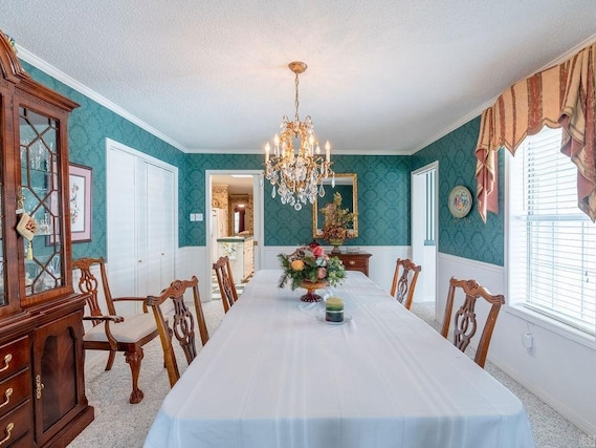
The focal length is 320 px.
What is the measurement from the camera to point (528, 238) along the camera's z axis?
2.54m

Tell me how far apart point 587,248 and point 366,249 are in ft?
10.2

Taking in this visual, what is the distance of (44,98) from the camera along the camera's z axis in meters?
1.79

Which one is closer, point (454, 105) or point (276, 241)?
point (454, 105)

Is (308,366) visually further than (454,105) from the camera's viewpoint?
No

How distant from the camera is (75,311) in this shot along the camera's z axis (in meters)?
1.99

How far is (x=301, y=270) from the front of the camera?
79.1 inches

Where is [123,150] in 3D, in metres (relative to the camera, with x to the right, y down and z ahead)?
(-1.80, -0.76, 3.34)

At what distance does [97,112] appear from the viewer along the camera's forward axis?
2.93m

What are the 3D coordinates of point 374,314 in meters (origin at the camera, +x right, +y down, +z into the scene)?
(0.44, 0.52, 1.81)

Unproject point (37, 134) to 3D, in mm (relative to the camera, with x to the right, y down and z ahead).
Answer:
(-1452, -497, 1824)

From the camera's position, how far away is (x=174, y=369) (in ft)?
4.45

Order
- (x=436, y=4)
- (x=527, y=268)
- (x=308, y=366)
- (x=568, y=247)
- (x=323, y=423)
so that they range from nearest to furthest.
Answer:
(x=323, y=423) → (x=308, y=366) → (x=436, y=4) → (x=568, y=247) → (x=527, y=268)

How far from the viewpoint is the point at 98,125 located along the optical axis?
296cm

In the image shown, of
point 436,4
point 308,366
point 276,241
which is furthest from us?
point 276,241

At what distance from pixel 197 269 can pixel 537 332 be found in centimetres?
431

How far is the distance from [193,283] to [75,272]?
156cm

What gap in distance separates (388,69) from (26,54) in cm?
244

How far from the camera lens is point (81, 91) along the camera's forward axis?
2695 millimetres

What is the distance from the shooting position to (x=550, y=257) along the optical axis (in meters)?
2.33

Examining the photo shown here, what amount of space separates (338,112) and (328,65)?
1014 mm

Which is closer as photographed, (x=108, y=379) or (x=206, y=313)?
(x=108, y=379)

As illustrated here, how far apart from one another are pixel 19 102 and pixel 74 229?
4.17 ft
